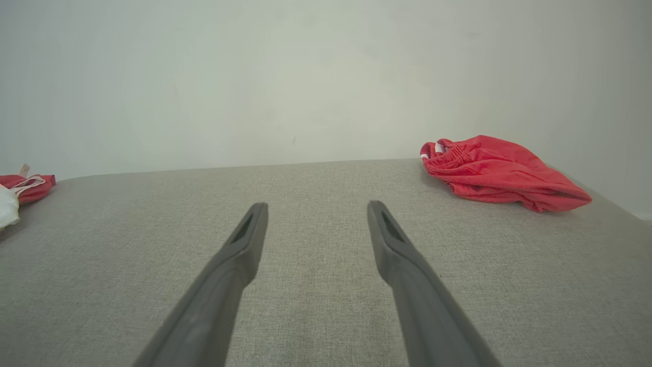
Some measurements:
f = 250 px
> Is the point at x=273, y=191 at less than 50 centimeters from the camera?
Yes.
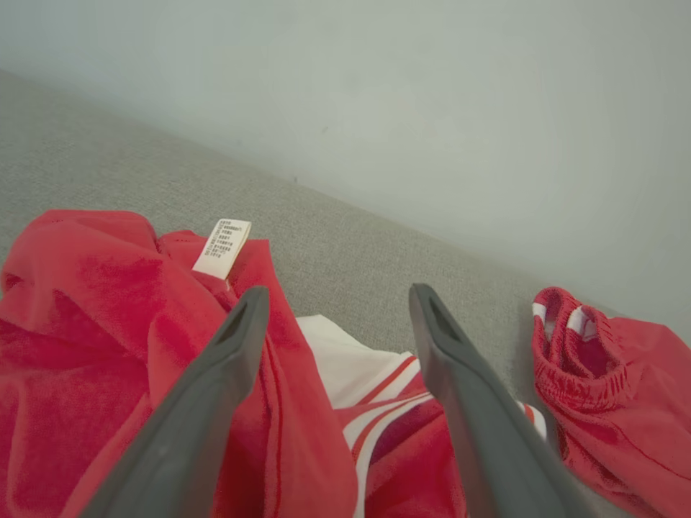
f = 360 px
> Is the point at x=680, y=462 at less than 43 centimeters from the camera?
Yes.
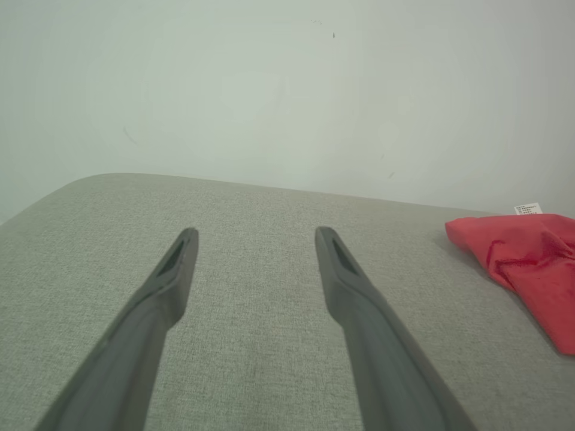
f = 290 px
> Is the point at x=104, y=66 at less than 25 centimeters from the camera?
No.
